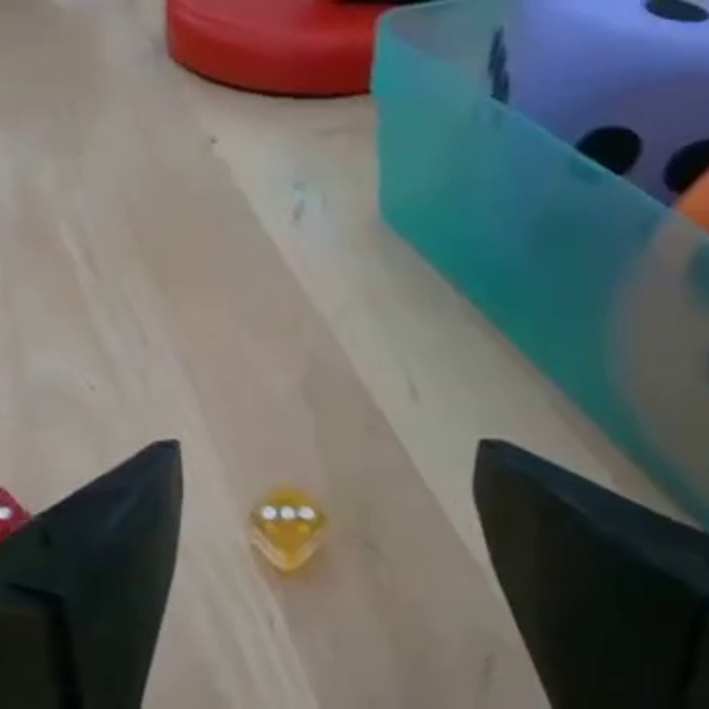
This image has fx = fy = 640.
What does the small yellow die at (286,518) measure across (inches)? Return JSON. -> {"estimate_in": 0.8}
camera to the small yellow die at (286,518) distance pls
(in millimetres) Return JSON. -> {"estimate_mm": 160}
